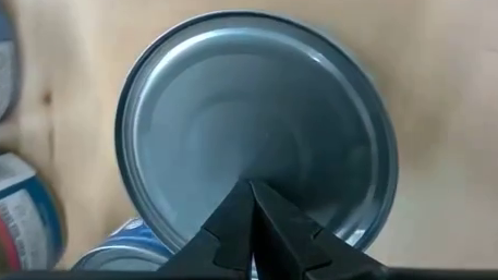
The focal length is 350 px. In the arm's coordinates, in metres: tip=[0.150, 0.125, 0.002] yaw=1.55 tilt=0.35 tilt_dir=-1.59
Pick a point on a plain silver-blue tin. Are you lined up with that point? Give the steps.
Plain silver-blue tin: at (254, 130)
Where the gripper would land: (267, 179)
Offset right in the picture: about -0.002 m
Offset up in the picture: about 0.022 m
Picture right, in the arm's axes = (cos(yaw), sin(yaw)) = (cos(1.55), sin(1.55)) = (0.021, 1.000)
Picture up, in the arm's axes = (-sin(yaw), cos(yaw)) = (-1.000, 0.021)
Move = offset right * picture right + offset up * picture up = -0.002 * (0.021, 1.000) + 0.022 * (-1.000, 0.021) = (-0.022, -0.002) m
Target = tip + move = (0.150, 0.125) + (-0.022, -0.002) = (0.128, 0.123) m
Distance to move = sqrt((-0.022)^2 + (-0.002)^2) = 0.022 m
Lined up (within 0.02 m)? 0.022 >= 0.02, so no
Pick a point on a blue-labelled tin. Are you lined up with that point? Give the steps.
Blue-labelled tin: at (121, 252)
Where the gripper would land: (267, 179)
Offset right in the picture: about -0.046 m
Offset up in the picture: about -0.025 m
Picture right, in the arm's axes = (cos(yaw), sin(yaw)) = (cos(1.55), sin(1.55)) = (0.021, 1.000)
Picture up, in the arm's axes = (-sin(yaw), cos(yaw)) = (-1.000, 0.021)
Move = offset right * picture right + offset up * picture up = -0.046 * (0.021, 1.000) + (-0.025) * (-1.000, 0.021) = (0.024, -0.047) m
Target = tip + move = (0.150, 0.125) + (0.024, -0.047) = (0.174, 0.078) m
Distance to move = sqrt(0.024^2 + (-0.047)^2) = 0.053 m
Lined up (within 0.02 m)? 0.053 >= 0.02, so no
